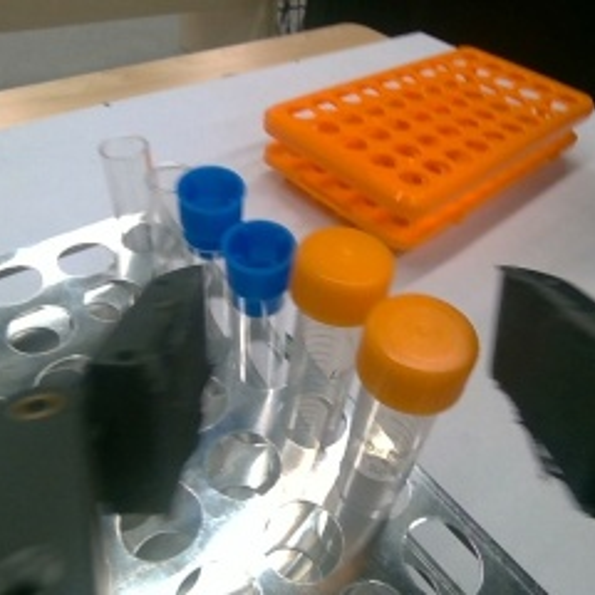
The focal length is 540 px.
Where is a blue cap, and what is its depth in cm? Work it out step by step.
Position in the image: (211, 189)
Edges: (210, 167), (210, 251)
Size in pixels = 251 − 167 = 84 px
Actual size ≈ 2.1 cm
Distance from the camera = focal length × actual size / size in pixels = 540 × 2.1 / 84 = 13.5 cm
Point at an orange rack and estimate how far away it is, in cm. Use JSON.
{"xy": [407, 142], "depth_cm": 32.5}
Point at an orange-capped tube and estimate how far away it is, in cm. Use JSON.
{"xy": [420, 345], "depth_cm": 9.3}
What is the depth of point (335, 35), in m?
0.647
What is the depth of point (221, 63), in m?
0.550
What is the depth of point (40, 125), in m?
0.383
